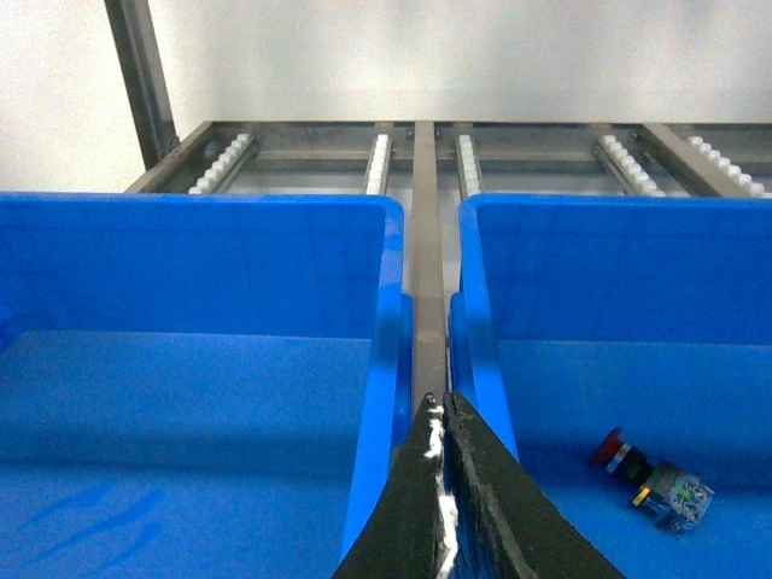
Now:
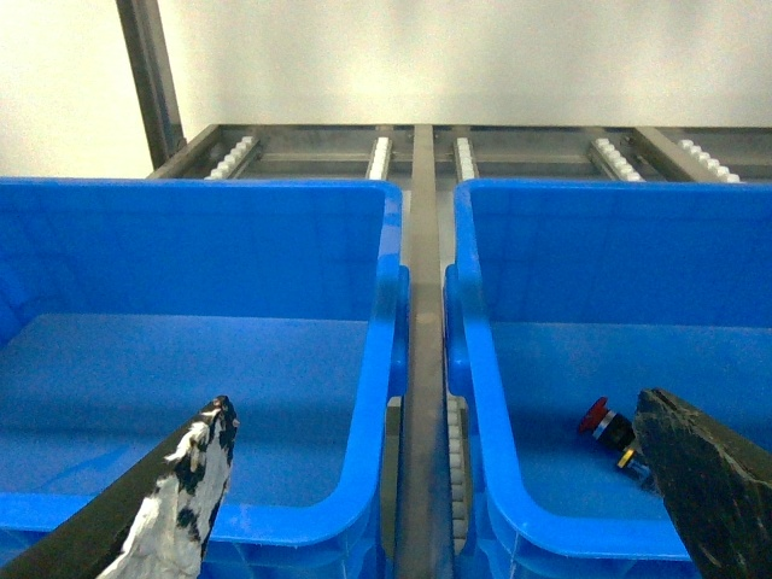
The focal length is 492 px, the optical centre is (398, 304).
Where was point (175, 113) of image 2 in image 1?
[167, 110]
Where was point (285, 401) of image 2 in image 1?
[281, 428]
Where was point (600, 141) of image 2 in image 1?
[606, 138]
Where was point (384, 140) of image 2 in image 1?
[383, 137]
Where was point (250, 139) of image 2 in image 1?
[245, 136]
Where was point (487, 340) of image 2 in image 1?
[500, 390]
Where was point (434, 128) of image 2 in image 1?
[436, 125]
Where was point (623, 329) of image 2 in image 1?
[635, 348]
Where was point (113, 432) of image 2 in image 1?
[100, 463]
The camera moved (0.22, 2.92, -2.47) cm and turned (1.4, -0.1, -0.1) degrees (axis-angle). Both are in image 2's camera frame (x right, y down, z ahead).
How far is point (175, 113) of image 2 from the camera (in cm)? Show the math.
Match in image 1: (167, 110)
Lens distortion: small
With the camera's turn undone = (167, 110) rotated by (-1.4, 0.1, 0.1) degrees = (171, 124)
Shift in y = 124 - 113 = 11 px
Pixels from centre = 124 - 304 = -180 px
Depth = (focal length · move down - pixels from centre · move ahead) / shift = (492 · 2.92 - (-180) · (-2.47)) / 11 = (1436.64 - 444.6) / 11 = 992.04 / 11 = 90.2 cm
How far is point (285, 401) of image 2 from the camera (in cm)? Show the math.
Match in image 1: (281, 428)
Lens distortion: small
With the camera's turn undone = (281, 428) rotated by (-1.4, 0.1, 0.1) degrees = (281, 441)
Shift in y = 441 - 401 = 40 px
Pixels from centre = 441 - 304 = 137 px
Depth = (focal length · move down - pixels from centre · move ahead) / shift = (492 · 2.92 - 137 · (-2.47)) / 40 = (1436.64 - (-338.39)) / 40 = 1775.03 / 40 = 44.4 cm
